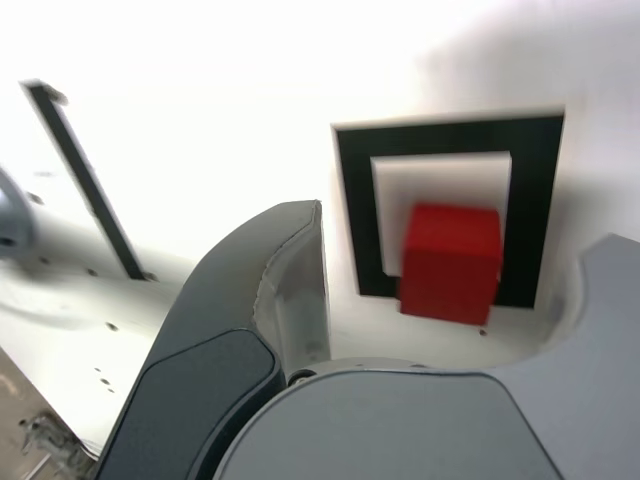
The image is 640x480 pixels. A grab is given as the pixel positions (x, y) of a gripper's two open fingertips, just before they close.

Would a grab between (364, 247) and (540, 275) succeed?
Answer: Yes

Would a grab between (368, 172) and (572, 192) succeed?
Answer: No

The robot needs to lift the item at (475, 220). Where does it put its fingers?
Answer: [[385, 243], [516, 262]]

